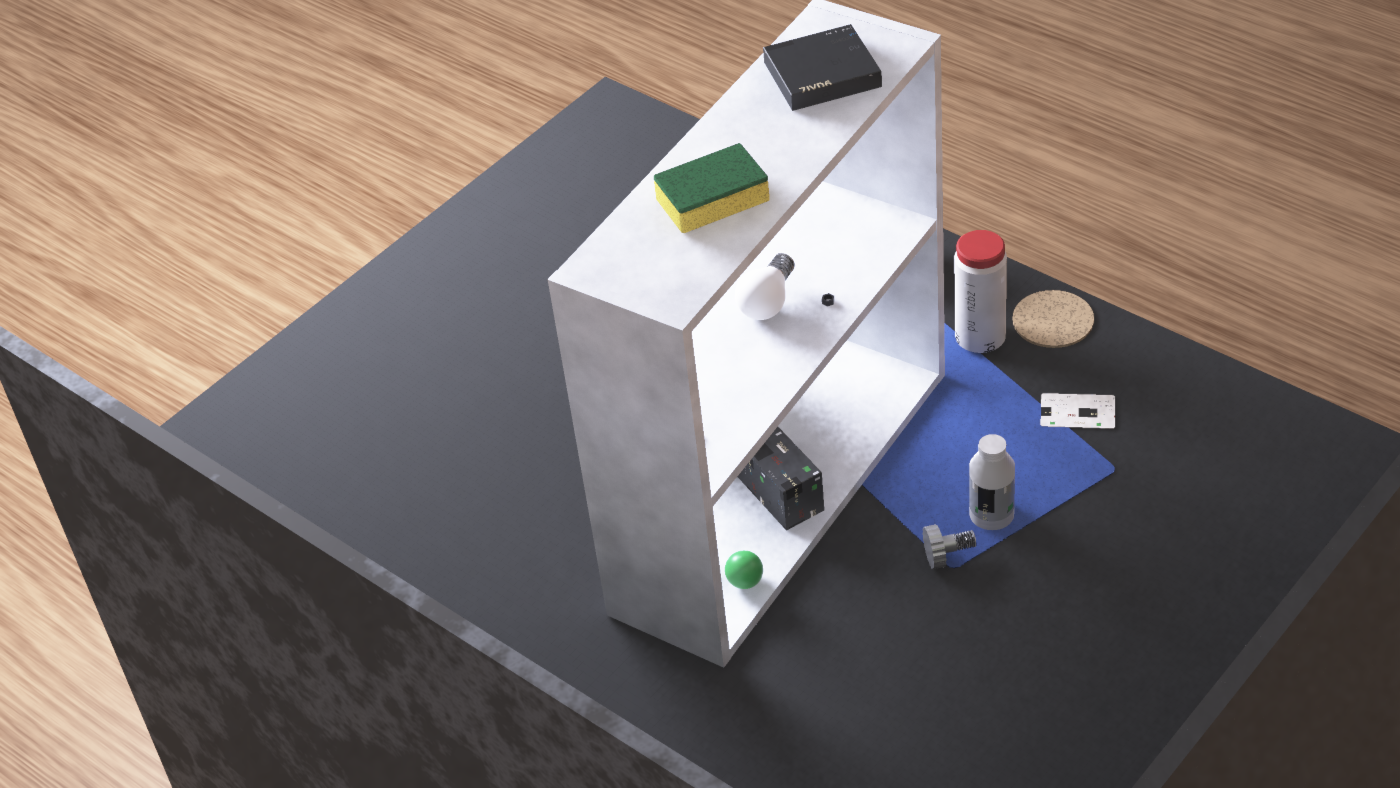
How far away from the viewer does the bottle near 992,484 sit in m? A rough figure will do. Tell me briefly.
It's roughly 2.5 m from the lens.
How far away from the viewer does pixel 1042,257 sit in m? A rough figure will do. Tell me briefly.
It's roughly 3.8 m from the lens.
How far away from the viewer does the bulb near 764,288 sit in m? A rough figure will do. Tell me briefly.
It's roughly 2.4 m from the lens.
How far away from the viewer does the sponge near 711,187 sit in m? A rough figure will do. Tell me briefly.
It's roughly 2.2 m from the lens.
